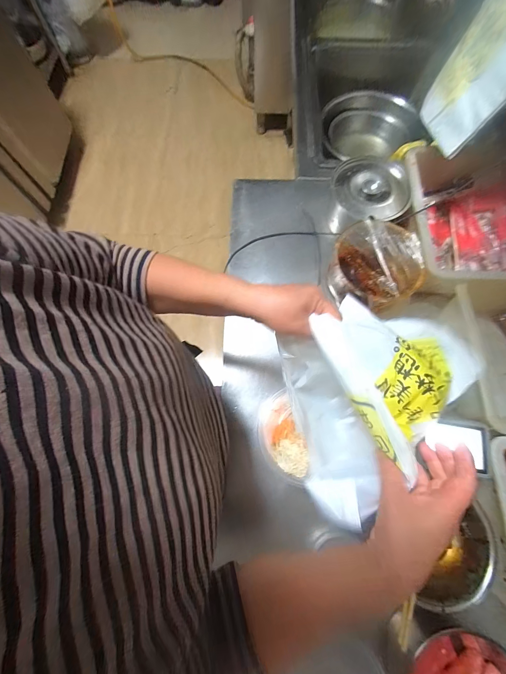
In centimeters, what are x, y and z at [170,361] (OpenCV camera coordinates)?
(-8.7, 2.6, 28.6)

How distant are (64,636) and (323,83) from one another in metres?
1.555

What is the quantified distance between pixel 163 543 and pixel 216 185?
2.147 m

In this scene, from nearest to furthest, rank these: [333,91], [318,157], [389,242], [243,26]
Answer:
[389,242] < [318,157] < [333,91] < [243,26]

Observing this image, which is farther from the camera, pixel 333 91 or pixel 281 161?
pixel 281 161

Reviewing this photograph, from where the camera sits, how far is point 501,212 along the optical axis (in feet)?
2.009

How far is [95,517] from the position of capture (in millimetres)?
182

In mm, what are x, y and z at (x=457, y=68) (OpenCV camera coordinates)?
(353, -464, 470)

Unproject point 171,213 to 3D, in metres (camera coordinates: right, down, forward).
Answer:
(-0.583, -0.882, 1.940)

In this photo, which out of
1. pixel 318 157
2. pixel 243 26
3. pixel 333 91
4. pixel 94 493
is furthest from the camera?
pixel 243 26

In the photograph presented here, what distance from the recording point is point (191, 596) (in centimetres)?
21.6

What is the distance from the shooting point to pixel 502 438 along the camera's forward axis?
0.435m

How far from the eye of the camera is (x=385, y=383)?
11.19 inches

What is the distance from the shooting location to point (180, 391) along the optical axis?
0.927 ft

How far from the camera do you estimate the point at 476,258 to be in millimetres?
612

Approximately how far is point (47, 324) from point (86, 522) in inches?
5.44

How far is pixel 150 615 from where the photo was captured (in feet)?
0.601

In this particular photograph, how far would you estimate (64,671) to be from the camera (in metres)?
0.144

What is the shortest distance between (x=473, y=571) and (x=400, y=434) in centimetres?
39.0

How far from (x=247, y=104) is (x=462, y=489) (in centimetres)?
278.0

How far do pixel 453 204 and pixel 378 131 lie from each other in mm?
624

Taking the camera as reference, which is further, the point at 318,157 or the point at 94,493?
the point at 318,157

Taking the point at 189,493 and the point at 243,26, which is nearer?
the point at 189,493
